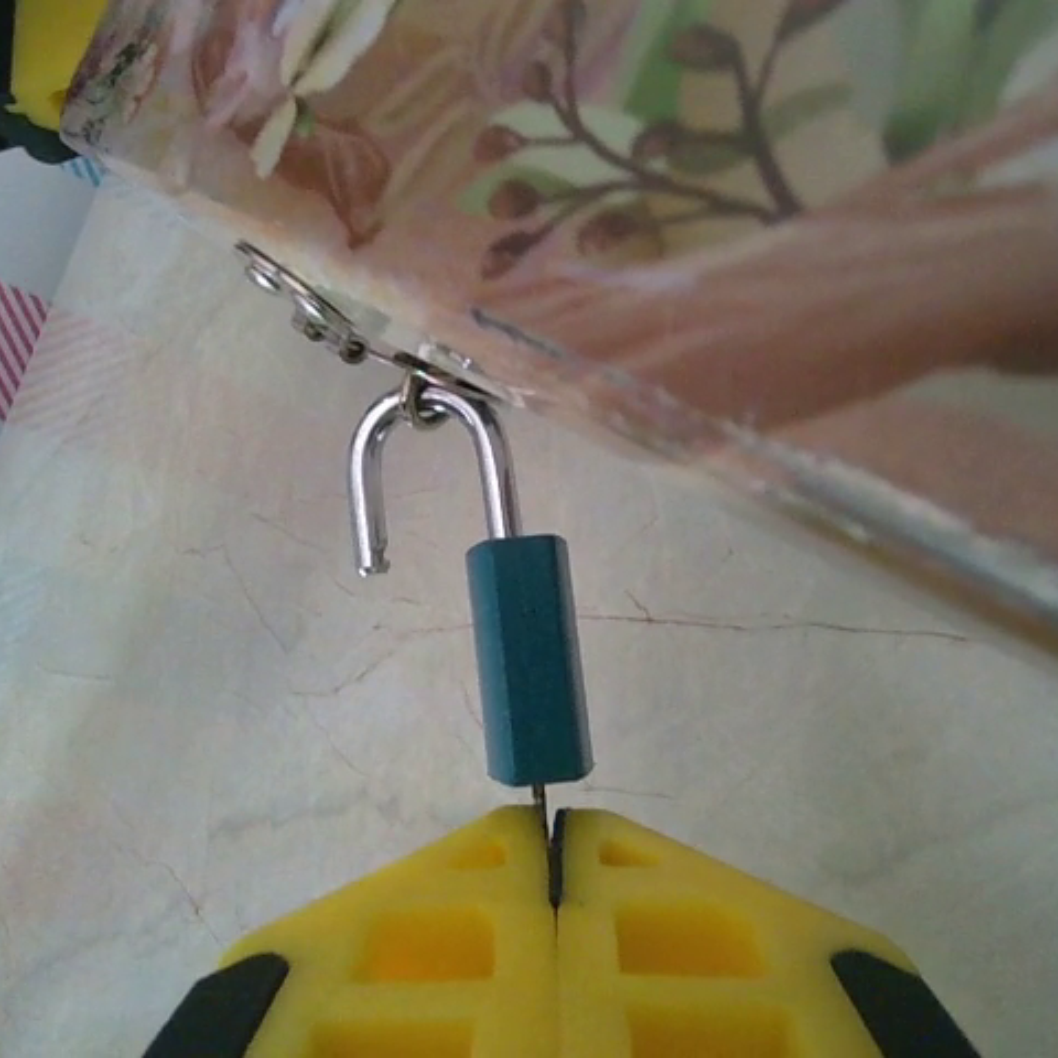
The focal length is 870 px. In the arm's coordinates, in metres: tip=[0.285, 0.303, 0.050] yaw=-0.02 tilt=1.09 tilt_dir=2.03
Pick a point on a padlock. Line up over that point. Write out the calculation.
Padlock: at (521, 585)
Spot straight below the gripper: (747, 877)
Offset right in the image ≈ 0.008 m (measured in the arm's xy plane; from this camera angle, the point appears left of the landing spot)
Offset up in the image ≈ 0.025 m
Image right, in the arm's axes = (cos(yaw), sin(yaw)) = (cos(-0.02), sin(-0.02)) = (1.000, -0.020)
Image up, in the arm's axes = (-sin(yaw), cos(yaw)) = (0.020, 1.000)
Move = offset right * image right + offset up * image up = 0.008 * (1.000, -0.020) + 0.025 * (0.020, 1.000) = (0.009, 0.025) m
Target = tip + move = (0.285, 0.303) + (0.009, 0.025) = (0.294, 0.328) m
Distance to move = sqrt(0.009^2 + 0.025^2) = 0.027 m
Lined up before the move (within 0.02 m)? 0.027 >= 0.02, so no
